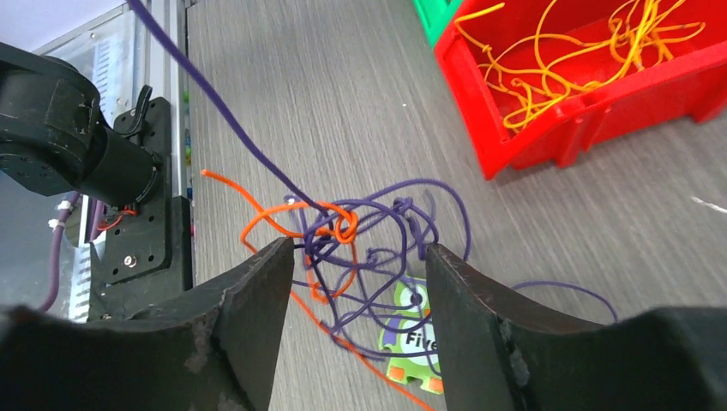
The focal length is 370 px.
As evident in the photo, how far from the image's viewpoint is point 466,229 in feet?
0.87

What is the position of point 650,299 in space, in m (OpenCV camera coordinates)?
(0.169, 0.055, 0.218)

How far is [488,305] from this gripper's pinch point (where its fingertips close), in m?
0.07

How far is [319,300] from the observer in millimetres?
279

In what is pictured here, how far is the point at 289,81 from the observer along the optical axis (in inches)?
14.59

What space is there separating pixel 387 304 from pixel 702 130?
240 mm

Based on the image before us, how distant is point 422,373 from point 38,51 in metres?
0.68

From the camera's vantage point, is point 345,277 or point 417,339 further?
point 345,277

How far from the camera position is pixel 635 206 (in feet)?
0.78

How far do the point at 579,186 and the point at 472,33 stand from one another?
13.4cm

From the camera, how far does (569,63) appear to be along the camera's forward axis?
27.9cm

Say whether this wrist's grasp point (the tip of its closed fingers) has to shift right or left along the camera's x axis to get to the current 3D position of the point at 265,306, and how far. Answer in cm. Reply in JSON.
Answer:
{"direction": "left", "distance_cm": 2.6}

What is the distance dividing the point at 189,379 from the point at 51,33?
2.249 feet

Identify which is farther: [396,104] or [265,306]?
[396,104]

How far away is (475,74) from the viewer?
25.1cm

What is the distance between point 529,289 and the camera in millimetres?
239

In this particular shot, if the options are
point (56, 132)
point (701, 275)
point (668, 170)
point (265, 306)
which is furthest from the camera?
point (56, 132)

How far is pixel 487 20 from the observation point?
264 mm

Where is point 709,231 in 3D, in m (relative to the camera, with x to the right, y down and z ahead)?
(0.207, 0.015, 0.221)

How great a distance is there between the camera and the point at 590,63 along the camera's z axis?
27.5 centimetres

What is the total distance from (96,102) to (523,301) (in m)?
0.34

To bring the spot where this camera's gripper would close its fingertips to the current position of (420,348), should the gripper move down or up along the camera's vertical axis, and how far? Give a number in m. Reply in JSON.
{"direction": "down", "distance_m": 0.070}

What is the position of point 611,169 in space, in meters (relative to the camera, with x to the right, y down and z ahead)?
(0.168, -0.026, 0.250)

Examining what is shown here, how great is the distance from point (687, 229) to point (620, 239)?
3.7 centimetres

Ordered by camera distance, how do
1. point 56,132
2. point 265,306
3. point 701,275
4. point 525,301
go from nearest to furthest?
point 525,301 → point 265,306 → point 701,275 → point 56,132

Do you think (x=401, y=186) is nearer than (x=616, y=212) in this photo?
No

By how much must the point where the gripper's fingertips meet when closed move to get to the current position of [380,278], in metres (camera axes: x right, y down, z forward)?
(0.014, 0.036, 0.121)
